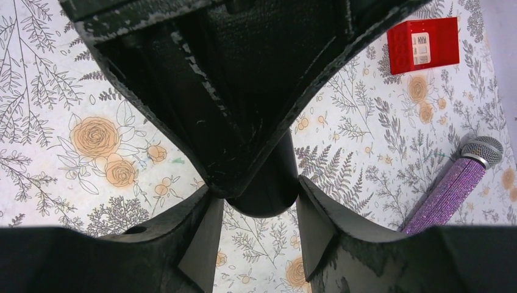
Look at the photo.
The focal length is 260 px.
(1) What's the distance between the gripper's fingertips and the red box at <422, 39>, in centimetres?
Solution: 38.3 centimetres
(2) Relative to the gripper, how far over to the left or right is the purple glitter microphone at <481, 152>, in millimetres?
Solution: right by 341 millimetres
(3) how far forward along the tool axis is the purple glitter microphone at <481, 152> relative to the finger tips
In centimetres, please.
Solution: 17.3 centimetres
